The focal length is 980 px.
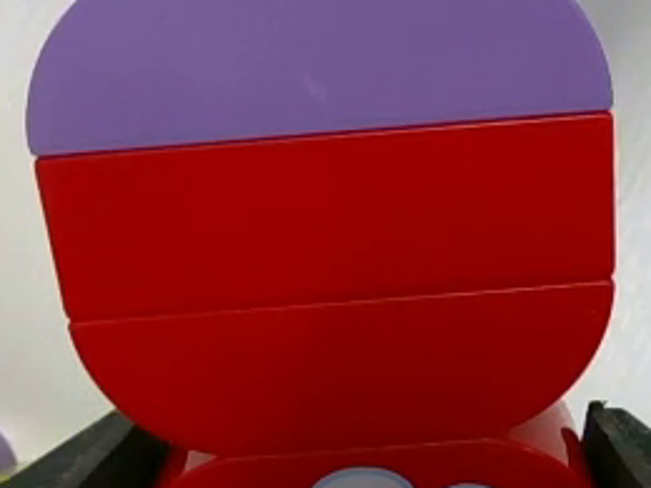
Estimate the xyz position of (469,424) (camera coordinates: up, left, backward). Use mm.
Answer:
(-22, -17, -116)

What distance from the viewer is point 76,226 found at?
0.366 feet

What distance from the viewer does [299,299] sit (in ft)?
0.37

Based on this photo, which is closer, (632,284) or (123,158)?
(123,158)

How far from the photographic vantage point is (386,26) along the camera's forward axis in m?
0.10

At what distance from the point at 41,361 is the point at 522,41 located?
0.21m

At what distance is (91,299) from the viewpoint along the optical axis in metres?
0.11

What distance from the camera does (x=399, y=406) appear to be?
0.379 feet

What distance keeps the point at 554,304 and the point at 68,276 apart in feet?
0.18

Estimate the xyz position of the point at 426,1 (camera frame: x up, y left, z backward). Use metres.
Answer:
(0.025, -0.011, -0.105)

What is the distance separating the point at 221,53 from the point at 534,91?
34 millimetres

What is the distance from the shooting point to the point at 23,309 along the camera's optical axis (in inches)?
11.15

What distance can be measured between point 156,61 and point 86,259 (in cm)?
2.3

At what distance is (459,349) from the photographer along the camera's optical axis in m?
0.11

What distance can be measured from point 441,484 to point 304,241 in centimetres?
3.4

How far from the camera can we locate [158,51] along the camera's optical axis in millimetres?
107

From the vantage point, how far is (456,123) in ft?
0.35

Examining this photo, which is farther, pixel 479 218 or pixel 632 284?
pixel 632 284

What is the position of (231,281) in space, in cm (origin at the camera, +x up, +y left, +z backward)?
(-0.4, 1.0, -11.2)
